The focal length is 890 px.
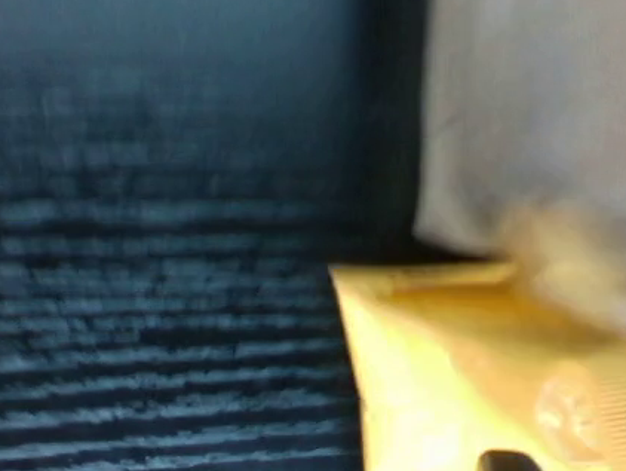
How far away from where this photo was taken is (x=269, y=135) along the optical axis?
0.178m

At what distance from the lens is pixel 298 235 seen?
0.178 m

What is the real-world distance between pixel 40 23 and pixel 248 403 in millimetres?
82

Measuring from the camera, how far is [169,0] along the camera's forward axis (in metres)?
0.176

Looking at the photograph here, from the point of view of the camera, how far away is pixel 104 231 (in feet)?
0.572

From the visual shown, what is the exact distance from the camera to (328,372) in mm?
179

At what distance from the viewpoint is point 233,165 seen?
0.582 ft

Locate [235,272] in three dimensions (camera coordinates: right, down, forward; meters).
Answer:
(-0.015, 0.007, 0.177)

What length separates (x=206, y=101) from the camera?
0.177 m

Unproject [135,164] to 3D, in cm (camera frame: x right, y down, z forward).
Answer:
(-3.4, -1.4, 17.6)

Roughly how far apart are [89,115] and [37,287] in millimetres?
34

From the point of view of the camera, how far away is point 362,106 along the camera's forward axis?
179mm

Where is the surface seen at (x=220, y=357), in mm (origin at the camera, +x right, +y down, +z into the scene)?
(-18, 24, 177)

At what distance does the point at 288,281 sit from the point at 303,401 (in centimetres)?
2.5

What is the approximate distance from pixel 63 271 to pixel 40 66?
0.039m

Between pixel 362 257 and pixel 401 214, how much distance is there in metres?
0.012

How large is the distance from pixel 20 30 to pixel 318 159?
6.1cm

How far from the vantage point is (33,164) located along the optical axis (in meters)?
0.173
